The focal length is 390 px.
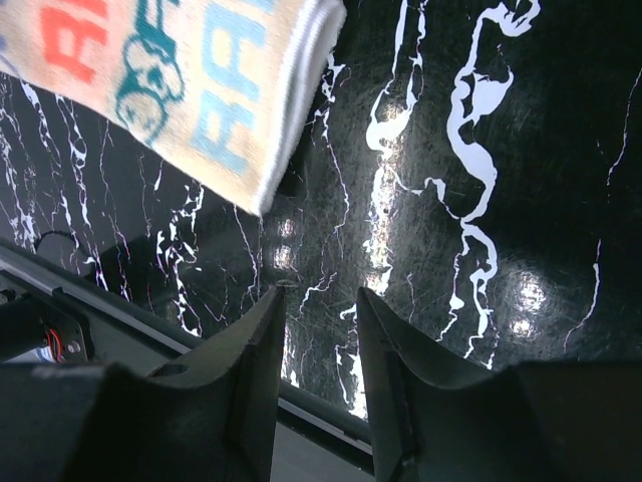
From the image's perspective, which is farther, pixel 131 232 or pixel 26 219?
pixel 26 219

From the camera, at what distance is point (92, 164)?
0.33 metres

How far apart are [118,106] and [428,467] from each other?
0.895 ft

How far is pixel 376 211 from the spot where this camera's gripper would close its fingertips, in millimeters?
74

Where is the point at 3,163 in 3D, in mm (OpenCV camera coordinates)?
(-350, -89, 423)

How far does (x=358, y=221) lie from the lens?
214mm

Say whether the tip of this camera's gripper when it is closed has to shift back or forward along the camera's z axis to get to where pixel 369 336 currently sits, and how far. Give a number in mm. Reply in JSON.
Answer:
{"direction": "back", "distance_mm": 36}

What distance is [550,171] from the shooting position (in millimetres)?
160

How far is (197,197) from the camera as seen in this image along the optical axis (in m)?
0.28

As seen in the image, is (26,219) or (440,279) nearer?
(440,279)

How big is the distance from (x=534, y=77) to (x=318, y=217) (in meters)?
0.12

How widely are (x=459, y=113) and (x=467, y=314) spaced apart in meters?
0.10

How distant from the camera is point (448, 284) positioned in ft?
0.65

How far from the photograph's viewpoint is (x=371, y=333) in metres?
0.11

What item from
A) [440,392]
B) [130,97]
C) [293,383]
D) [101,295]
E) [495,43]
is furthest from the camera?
[101,295]

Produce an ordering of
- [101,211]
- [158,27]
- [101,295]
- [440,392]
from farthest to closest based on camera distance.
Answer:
1. [101,295]
2. [101,211]
3. [158,27]
4. [440,392]

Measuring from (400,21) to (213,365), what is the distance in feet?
0.54

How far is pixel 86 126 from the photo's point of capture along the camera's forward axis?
32.2 centimetres

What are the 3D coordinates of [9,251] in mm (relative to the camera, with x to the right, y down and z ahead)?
(-394, 8, 485)

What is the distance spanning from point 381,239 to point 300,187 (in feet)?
0.18

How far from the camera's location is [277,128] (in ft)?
0.68

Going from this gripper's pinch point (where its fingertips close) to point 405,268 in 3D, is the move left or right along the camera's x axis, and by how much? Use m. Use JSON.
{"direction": "right", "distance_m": 0.044}

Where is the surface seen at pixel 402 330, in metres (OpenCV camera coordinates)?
(0.020, 0.022, 0.101)

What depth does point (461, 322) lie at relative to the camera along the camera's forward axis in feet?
0.66

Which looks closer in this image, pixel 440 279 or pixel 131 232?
pixel 440 279

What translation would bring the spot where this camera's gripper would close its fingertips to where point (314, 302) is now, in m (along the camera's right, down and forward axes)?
(-0.005, 0.017, 0.098)

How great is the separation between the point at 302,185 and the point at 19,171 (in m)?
0.36
